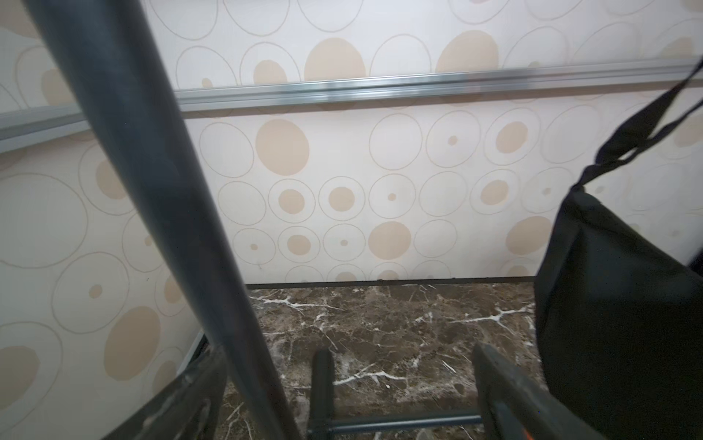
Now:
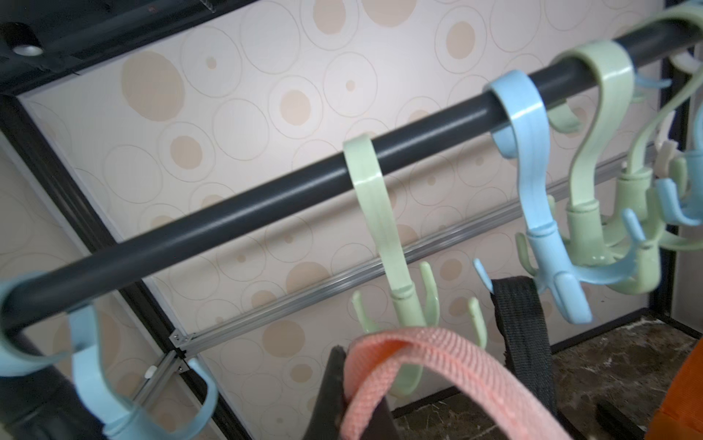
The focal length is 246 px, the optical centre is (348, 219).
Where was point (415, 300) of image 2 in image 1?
moved
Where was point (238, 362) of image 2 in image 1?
[221, 157]
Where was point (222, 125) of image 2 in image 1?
out of view
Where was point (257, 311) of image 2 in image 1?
[258, 88]
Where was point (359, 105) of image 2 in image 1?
out of view
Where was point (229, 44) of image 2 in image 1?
out of view
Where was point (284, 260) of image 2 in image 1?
[312, 22]
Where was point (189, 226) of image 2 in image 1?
moved
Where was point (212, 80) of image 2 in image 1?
out of view
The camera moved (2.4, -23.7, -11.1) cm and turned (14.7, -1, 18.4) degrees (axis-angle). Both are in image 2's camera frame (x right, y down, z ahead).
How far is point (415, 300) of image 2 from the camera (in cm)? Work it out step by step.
Match in image 1: it moved, so can't triangulate
Depth ≈ 14.7 cm
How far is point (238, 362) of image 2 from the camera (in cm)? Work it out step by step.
Match in image 1: (221, 157)
Lens distortion: small, but non-square pixels can throw off triangulation
Depth ≈ 61.1 cm
